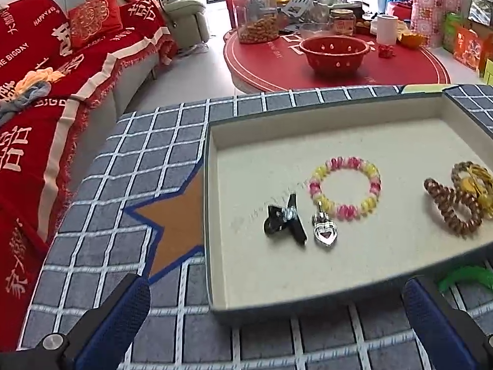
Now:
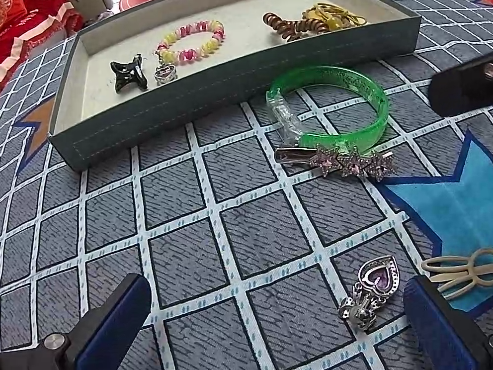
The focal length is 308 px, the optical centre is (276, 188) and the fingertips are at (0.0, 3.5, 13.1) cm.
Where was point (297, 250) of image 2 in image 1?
out of view
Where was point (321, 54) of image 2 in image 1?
[478, 251]
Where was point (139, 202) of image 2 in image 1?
out of view
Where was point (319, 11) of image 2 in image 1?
[471, 178]
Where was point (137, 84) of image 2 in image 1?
[291, 233]
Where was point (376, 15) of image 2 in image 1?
out of view
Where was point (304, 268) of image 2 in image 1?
out of view
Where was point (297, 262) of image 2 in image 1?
out of view
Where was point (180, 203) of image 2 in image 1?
out of view
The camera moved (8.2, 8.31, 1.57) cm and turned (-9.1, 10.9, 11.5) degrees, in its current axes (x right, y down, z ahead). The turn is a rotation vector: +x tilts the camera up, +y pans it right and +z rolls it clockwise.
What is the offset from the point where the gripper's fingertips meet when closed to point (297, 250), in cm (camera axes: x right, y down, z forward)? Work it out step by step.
Match in image 1: out of view, so can't triangulate
Depth ≈ 13.4 cm
Right of the camera = (x - centre x) · depth / focal length = (297 - 276) · 13.4 / 308 = 0.9 cm
Down from the camera = (y - centre y) · depth / focal length = (250 - 188) · 13.4 / 308 = 2.7 cm
Offset = (right, down, depth) - fingertips = (0.9, 2.7, 13.4) - (0.0, 3.5, 13.1) = (0.9, -0.8, 0.3) cm
Would the fingertips close on that exact spot? maybe
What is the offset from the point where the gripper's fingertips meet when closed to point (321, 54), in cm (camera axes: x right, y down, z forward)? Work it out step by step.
Match in image 1: (478, 251)
Lens distortion: too large to triangulate
Depth ≈ 19.5 cm
Right of the camera ≈ 3.0 cm
Down from the camera ≈ -9.2 cm
Offset = (right, down, depth) - fingertips = (3.0, -9.2, 19.5) - (0.0, 3.5, 13.1) = (3.0, -12.7, 6.4) cm
Would the fingertips close on that exact spot? no
